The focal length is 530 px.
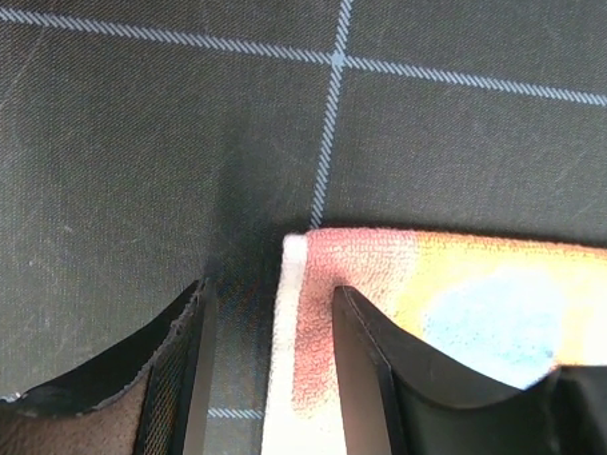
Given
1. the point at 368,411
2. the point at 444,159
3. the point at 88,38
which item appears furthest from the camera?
the point at 444,159

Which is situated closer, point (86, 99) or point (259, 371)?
point (86, 99)

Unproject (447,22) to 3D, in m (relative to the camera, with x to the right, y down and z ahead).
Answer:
(0.040, -0.057, 0.146)

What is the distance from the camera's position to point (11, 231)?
0.140m

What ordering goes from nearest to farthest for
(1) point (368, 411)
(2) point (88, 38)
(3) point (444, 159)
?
(1) point (368, 411)
(2) point (88, 38)
(3) point (444, 159)

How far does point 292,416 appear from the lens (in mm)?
163

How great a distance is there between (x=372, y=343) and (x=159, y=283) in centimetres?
7.5

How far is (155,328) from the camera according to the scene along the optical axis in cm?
10.7

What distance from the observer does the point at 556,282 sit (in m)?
0.163

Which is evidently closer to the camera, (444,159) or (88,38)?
(88,38)

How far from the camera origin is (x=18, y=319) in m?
0.145

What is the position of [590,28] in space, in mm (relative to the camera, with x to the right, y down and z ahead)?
(82, -57, 153)

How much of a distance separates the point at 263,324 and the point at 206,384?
0.107ft

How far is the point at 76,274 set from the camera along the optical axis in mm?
145

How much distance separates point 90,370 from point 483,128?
123mm

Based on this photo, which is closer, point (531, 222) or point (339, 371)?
point (339, 371)

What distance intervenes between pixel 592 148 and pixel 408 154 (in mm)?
58

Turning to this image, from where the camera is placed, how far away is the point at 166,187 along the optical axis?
14.4 centimetres

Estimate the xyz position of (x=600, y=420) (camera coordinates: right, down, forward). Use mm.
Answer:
(19, 12, 33)

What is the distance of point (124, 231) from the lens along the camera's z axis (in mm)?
145

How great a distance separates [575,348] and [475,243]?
0.169 ft

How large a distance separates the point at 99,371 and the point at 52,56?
0.293 feet

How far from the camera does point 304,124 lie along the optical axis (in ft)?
0.480
